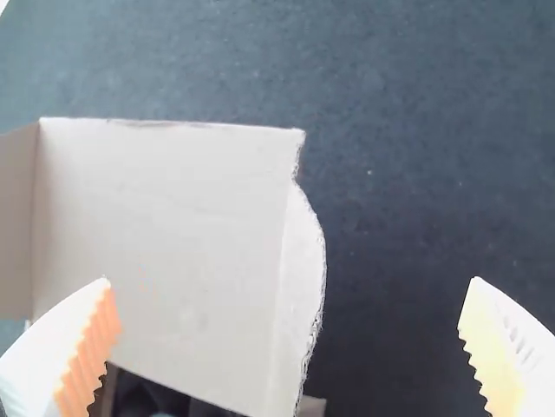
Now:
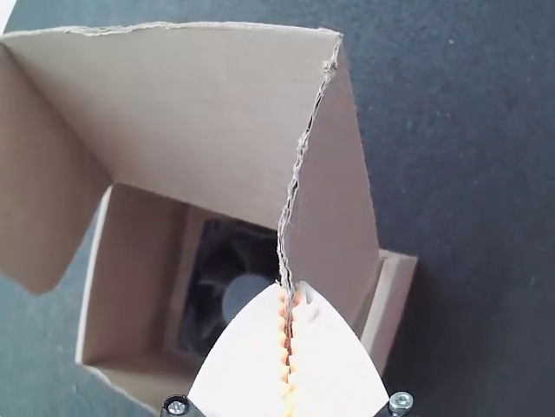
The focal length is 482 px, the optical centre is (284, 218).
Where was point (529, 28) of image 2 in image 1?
[459, 149]
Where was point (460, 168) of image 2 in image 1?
[372, 311]
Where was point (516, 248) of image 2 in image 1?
[430, 387]
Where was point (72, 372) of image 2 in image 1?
out of view
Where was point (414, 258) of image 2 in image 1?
[323, 402]
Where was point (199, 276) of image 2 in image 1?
[120, 408]
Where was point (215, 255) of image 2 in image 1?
[133, 391]
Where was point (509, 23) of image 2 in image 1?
[436, 146]
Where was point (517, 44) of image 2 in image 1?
[443, 170]
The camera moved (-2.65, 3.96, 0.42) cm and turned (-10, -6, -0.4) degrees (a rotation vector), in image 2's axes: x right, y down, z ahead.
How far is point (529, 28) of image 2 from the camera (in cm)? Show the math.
In image 1: (459, 149)
Lens distortion: too large to triangulate
Estimated depth ≈ 27.0 cm
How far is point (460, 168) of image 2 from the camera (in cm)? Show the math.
In image 1: (372, 311)
Lens distortion: too large to triangulate
Estimated depth ≈ 28.4 cm
